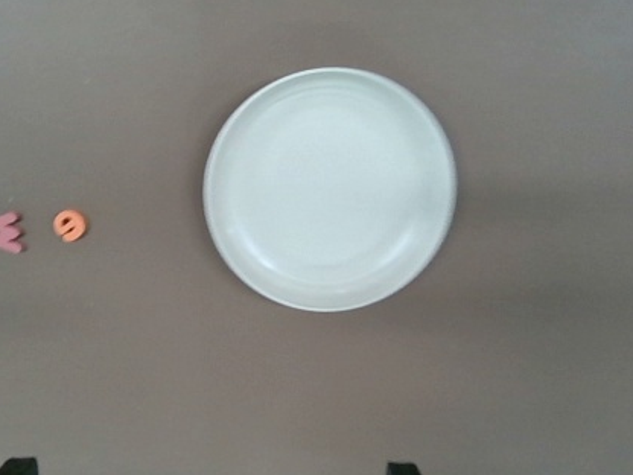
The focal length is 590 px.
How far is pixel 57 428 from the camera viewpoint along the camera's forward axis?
0.548 m

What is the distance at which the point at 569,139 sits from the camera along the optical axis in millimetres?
505

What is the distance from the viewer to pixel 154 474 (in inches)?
22.38

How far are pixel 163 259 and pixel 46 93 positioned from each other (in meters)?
0.167

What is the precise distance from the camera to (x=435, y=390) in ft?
1.842

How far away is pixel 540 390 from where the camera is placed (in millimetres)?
568

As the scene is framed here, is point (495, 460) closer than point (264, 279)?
No

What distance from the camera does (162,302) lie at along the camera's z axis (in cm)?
51.9

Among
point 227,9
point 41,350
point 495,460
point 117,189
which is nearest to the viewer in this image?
point 227,9

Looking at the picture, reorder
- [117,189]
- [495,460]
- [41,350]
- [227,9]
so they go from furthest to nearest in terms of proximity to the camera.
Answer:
[495,460]
[41,350]
[117,189]
[227,9]

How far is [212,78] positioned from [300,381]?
0.926 feet

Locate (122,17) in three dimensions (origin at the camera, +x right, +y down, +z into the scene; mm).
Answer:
(-152, -172, 452)

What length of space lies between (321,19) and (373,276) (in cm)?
21.3

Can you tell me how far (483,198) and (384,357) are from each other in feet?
0.545

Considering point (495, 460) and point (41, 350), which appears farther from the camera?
point (495, 460)

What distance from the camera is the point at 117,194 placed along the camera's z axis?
0.489m

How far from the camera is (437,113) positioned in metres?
0.491

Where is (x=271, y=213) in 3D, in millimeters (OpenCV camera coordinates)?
(-39, -20, 498)

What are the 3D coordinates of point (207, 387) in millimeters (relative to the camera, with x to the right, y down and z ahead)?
(-103, 142, 545)

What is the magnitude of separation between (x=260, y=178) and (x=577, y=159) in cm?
26.1

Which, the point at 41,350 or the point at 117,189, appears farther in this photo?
the point at 41,350

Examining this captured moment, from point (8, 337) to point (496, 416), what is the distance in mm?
467

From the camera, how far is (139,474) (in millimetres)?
567
